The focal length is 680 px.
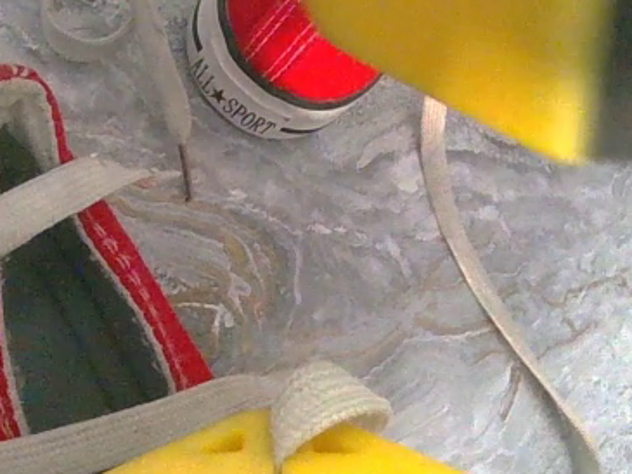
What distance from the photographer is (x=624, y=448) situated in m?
0.29

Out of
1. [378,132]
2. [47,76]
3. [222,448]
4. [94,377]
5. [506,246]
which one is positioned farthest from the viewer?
[506,246]

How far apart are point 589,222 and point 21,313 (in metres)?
0.28

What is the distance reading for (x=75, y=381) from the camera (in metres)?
0.12

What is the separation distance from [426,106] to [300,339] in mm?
126

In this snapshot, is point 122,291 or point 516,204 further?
point 516,204

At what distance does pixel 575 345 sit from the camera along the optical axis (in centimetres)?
29.9

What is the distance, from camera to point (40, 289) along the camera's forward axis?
0.12 m

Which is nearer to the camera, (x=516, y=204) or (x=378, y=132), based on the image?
(x=378, y=132)

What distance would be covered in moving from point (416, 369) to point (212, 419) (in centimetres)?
13.9

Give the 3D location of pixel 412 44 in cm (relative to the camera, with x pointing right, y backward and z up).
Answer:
(1.1, -8.0, 2.3)

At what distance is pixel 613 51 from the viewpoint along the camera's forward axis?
6.9 cm

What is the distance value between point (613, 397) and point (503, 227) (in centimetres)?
8.5

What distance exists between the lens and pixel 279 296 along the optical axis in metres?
0.22

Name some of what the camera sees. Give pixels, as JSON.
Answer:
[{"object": "white lace", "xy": [331, 398]}, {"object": "lace strand", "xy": [497, 313]}]

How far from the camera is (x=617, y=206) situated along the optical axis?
1.161 feet

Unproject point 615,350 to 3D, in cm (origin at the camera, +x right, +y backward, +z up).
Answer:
(13.1, -31.2, -4.9)

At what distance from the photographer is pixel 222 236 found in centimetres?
21.8
